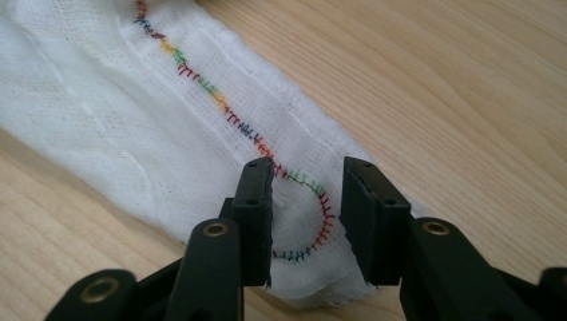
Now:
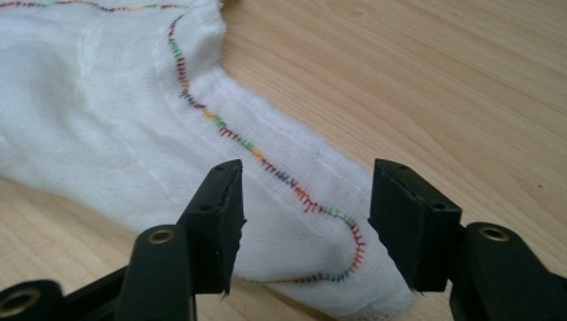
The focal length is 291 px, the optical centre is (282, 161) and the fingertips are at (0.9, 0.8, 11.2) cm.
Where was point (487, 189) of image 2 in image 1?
[516, 152]
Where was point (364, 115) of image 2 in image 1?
[377, 63]
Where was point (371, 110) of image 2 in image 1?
[385, 57]
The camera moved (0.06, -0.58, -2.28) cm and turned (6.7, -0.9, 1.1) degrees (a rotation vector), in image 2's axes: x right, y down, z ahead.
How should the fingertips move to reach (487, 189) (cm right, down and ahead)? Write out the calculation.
Same point in image 1: (516, 152)
Lens distortion: small
Without the rotation = (516, 152) rotated by (-6.7, 0.9, -1.1) degrees = (524, 182)
Parallax in x = 524 - 487 = 37 px
Pixels from centre = 524 - 282 = 242 px
Depth = (focal length * move right - pixels from centre * move ahead) / parallax = (291 * 0.06 - 242 * (-2.28)) / 37 = (17.46 - (-551.76)) / 37 = 569.22 / 37 = 15.4 cm
Right of the camera ≈ 11.0 cm
Down from the camera ≈ 1.5 cm
From the fingertips = (right, down, depth) - fingertips = (11.0, 1.5, 15.4) - (0.9, 0.8, 11.2) = (10.1, 0.7, 4.2) cm
Between the fingers? no
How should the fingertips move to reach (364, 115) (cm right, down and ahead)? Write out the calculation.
Same point in image 1: (377, 63)
Lens distortion: small
Without the rotation = (377, 63) rotated by (-6.7, 0.9, -1.1) degrees = (377, 97)
Parallax in y = 97 - 115 = -18 px
Pixels from centre = 97 - 161 = -64 px
Depth = (focal length * move down - pixels from centre * move ahead) / parallax = (291 * (-0.58) - (-64) * (-2.28)) / (-18) = (-168.78 - 145.92) / (-18) = -314.7 / (-18) = 17.5 cm
Right of the camera = (x - centre x) * depth / focal length = (364 - 282) * 17.5 / 291 = 4.9 cm
Down from the camera = (y - centre y) * depth / focal length = (115 - 161) * 17.5 / 291 = -2.8 cm
From the fingertips = (right, down, depth) - fingertips = (4.9, -2.8, 17.5) - (0.9, 0.8, 11.2) = (4.0, -3.6, 6.3) cm
Between the fingers? no
